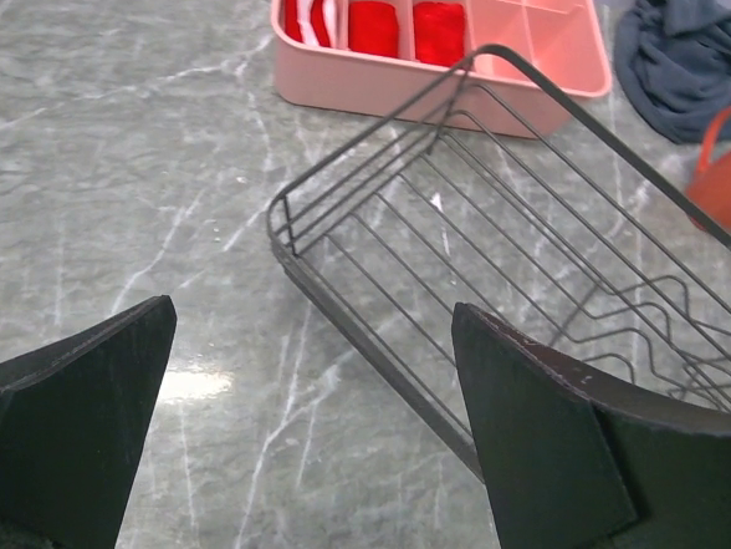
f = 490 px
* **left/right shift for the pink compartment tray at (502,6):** 0.169 m right
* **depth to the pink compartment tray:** 0.473 m
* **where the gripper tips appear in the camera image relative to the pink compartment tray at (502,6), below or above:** below
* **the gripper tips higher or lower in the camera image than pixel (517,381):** higher
